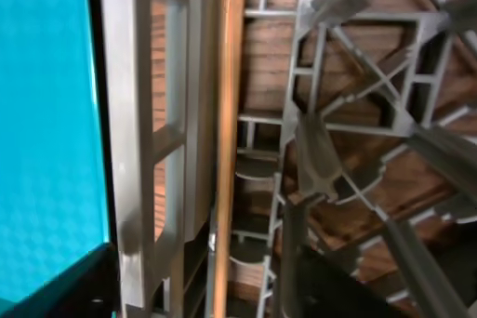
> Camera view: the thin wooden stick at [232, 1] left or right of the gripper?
right
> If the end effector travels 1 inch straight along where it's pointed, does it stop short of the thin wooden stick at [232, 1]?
yes
